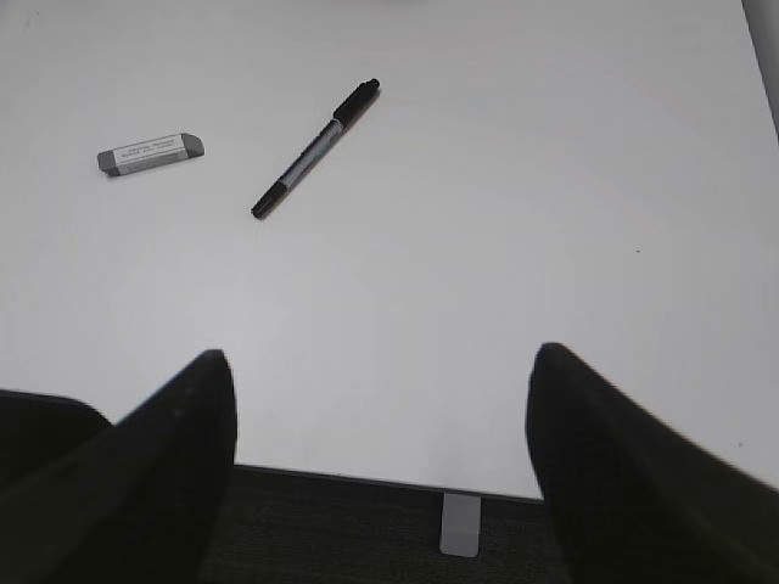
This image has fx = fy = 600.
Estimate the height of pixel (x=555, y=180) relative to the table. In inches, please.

0.0

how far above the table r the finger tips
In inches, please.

8.2

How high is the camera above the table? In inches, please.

12.9

